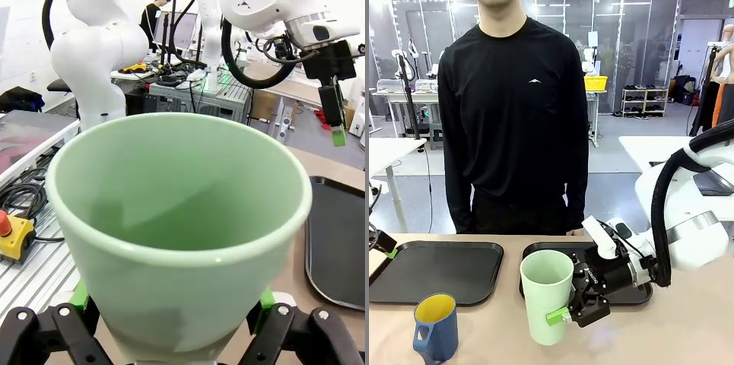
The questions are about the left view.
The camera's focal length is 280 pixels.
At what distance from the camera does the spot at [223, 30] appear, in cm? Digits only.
52.8
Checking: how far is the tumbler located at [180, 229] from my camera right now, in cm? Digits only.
13.8
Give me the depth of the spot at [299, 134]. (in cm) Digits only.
330.3
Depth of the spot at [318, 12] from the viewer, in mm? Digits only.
330
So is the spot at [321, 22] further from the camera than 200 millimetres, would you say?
Yes
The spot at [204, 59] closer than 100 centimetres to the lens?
No
